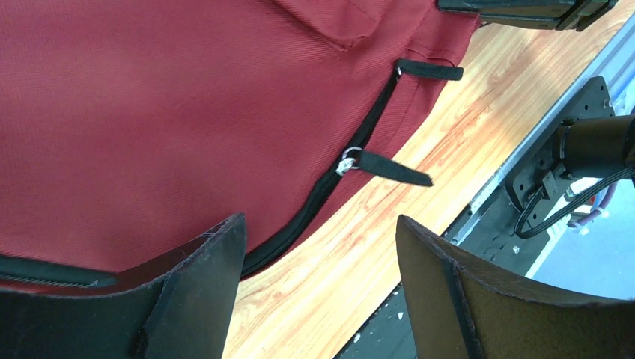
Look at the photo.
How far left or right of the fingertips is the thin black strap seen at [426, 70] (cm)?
7 cm to the right
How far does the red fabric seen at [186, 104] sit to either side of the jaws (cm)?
7 cm to the left
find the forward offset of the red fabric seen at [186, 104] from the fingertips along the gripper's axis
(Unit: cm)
About 5 cm
